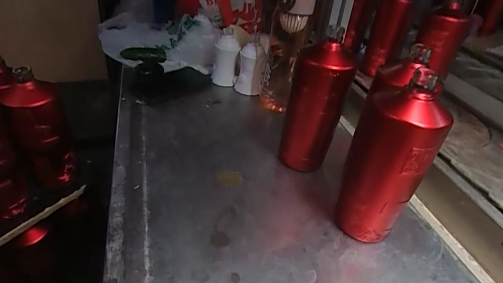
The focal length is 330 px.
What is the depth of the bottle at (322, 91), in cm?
51.6
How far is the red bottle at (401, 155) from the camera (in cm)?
40.5
